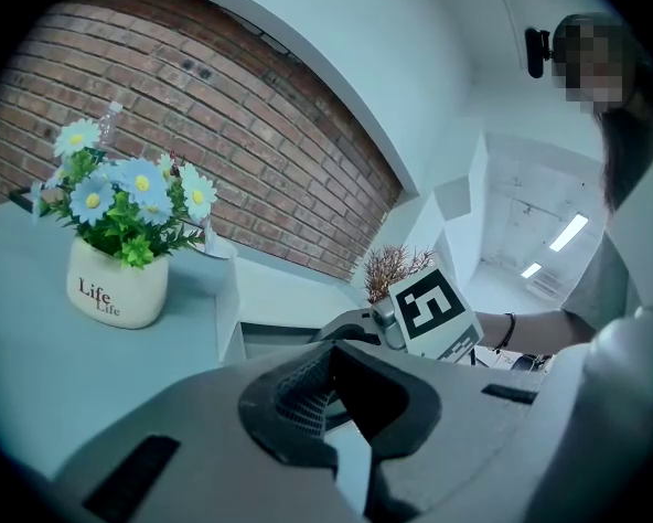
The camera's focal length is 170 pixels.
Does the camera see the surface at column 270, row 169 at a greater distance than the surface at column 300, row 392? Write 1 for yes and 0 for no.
1
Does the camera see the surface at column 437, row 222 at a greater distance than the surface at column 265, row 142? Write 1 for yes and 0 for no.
1
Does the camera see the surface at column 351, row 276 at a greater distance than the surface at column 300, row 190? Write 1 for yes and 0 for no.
1
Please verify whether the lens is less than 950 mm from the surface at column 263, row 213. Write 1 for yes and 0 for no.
1
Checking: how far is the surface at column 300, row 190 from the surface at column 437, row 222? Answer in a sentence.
From the surface at column 300, row 190 to the surface at column 437, row 222 it is 939 mm.
